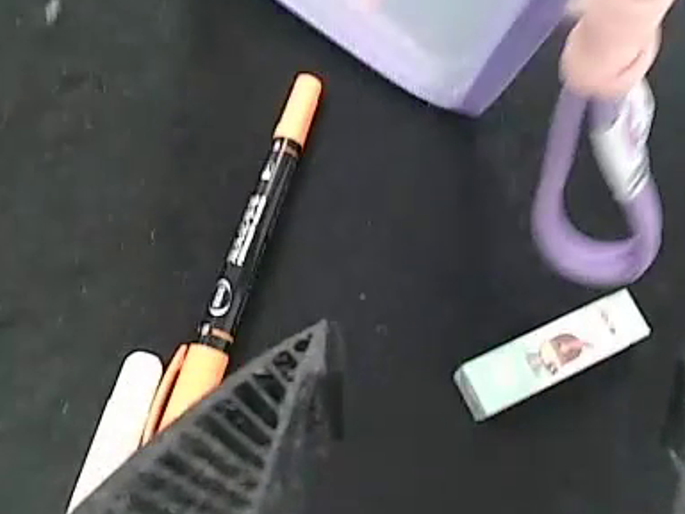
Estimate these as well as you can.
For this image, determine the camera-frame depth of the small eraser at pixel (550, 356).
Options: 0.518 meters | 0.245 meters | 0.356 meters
0.245 meters
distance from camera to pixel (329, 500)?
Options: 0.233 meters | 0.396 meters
0.233 meters
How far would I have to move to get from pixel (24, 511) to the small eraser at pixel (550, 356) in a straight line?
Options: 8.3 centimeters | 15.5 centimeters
15.5 centimeters
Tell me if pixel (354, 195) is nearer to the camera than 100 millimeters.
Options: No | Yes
No
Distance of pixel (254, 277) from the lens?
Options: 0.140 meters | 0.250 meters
0.250 meters
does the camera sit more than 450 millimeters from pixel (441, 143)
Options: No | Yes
No
